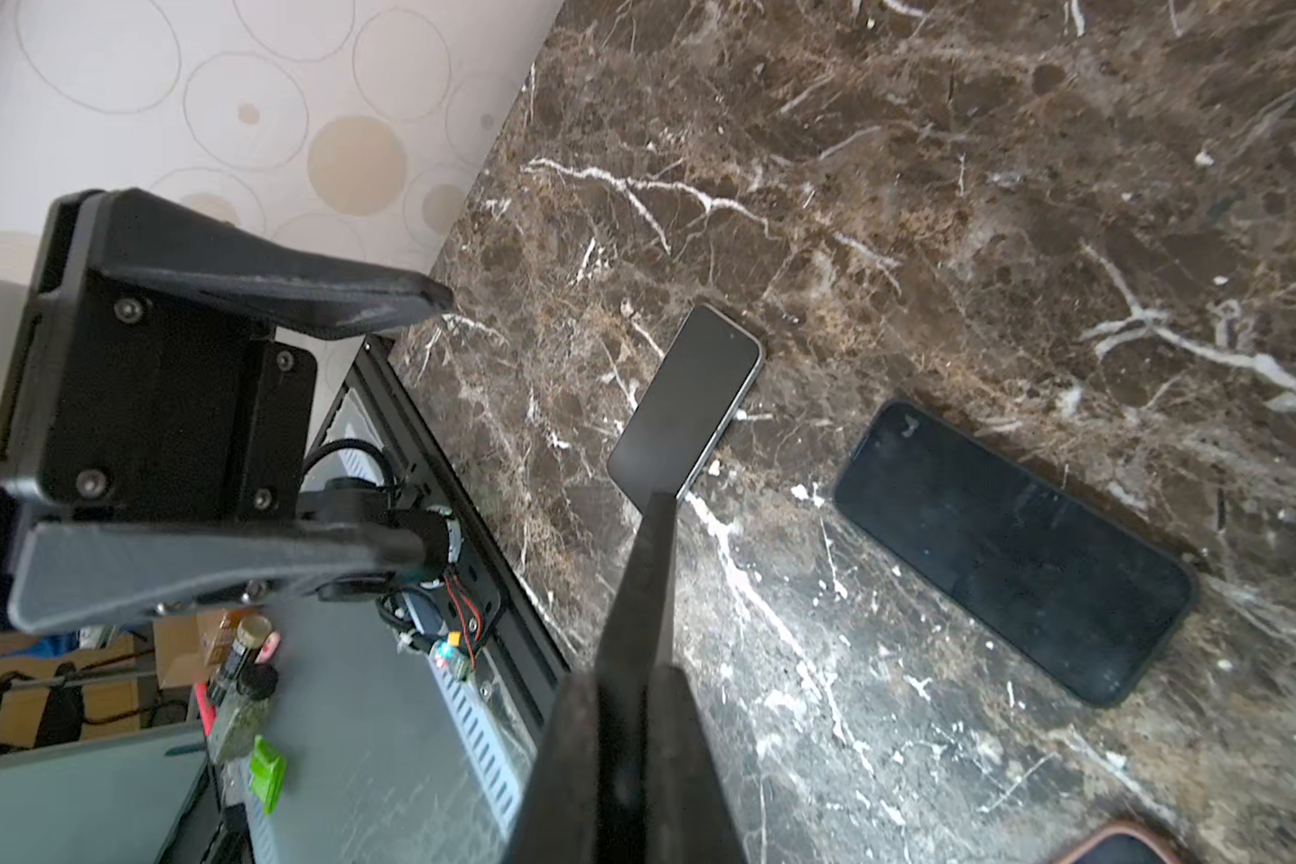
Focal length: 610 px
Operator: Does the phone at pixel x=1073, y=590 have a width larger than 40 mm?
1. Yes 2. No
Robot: 1.
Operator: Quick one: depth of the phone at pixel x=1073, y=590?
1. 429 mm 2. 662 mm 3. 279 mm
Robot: 3.
